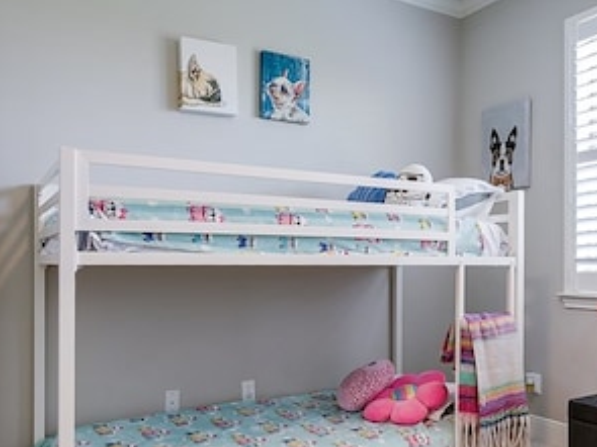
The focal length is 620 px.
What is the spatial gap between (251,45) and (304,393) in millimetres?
1888

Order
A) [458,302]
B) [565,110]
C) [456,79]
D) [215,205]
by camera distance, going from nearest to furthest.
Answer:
1. [215,205]
2. [458,302]
3. [565,110]
4. [456,79]

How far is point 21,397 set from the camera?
282cm

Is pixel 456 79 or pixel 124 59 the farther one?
pixel 456 79

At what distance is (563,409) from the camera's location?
10.1ft

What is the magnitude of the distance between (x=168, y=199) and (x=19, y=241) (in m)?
1.03

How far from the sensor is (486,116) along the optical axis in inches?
148

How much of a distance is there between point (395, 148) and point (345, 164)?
0.40 meters

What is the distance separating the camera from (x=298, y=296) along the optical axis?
342 cm

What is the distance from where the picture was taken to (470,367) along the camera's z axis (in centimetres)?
261

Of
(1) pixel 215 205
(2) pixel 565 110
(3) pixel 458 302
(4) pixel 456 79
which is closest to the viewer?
(1) pixel 215 205

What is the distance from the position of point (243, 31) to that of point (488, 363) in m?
2.09

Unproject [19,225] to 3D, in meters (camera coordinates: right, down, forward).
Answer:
(-1.18, 0.02, 2.87)

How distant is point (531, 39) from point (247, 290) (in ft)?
6.99

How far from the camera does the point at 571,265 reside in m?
3.11

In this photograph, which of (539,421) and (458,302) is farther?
(539,421)

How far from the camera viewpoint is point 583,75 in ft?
10.2

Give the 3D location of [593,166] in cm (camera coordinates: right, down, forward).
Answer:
(153, -29, 304)

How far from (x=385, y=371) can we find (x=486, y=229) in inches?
33.6

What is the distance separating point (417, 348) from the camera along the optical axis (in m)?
3.75

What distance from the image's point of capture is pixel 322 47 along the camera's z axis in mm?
3582

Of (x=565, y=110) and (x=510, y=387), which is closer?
(x=510, y=387)

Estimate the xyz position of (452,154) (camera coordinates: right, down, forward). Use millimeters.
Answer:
(1031, -452, 4020)
